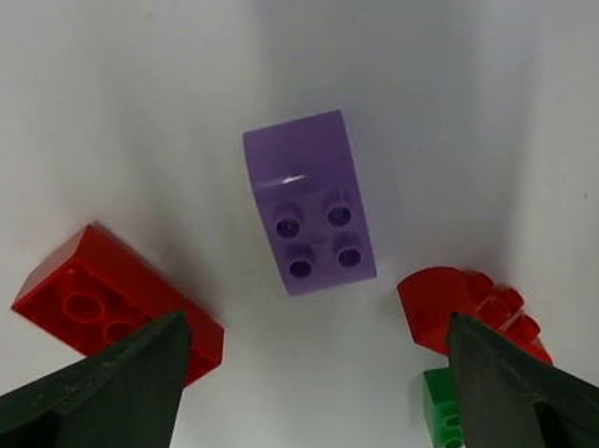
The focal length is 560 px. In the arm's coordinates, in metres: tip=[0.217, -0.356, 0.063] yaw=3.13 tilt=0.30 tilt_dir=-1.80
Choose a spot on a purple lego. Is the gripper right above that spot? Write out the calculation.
Purple lego: at (299, 160)
Spot straight below the gripper: (312, 247)
Gap right in the picture ≈ -0.002 m
Gap up in the picture ≈ 0.029 m
Picture right, in the arm's axes = (cos(yaw), sin(yaw)) = (cos(3.13), sin(3.13)) = (-1.000, 0.012)
Picture up, in the arm's axes = (-sin(yaw), cos(yaw)) = (-0.012, -1.000)
Move = gap right * picture right + gap up * picture up = -0.002 * (-1.000, 0.012) + 0.029 * (-0.012, -1.000) = (0.002, -0.029) m
New position = tip + move = (0.217, -0.356) + (0.002, -0.029) = (0.219, -0.385) m
Distance to move = sqrt(0.002^2 + (-0.029)^2) = 0.029 m
Lined up (within 0.02 m)? 0.029 >= 0.02, so no
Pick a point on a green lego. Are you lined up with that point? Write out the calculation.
Green lego: at (443, 415)
Spot straight below the gripper: (312, 247)
Gap right in the picture ≈ 0.053 m
Gap up in the picture ≈ -0.091 m
Picture right, in the arm's axes = (cos(yaw), sin(yaw)) = (cos(3.13), sin(3.13)) = (-1.000, 0.012)
Picture up, in the arm's axes = (-sin(yaw), cos(yaw)) = (-0.012, -1.000)
Move = gap right * picture right + gap up * picture up = 0.053 * (-1.000, 0.012) + (-0.091) * (-0.012, -1.000) = (-0.052, 0.092) m
New position = tip + move = (0.217, -0.356) + (-0.052, 0.092) = (0.165, -0.264) m
Distance to move = sqrt((-0.052)^2 + 0.092^2) = 0.106 m
Lined up (within 0.02 m)? 0.106 >= 0.02, so no
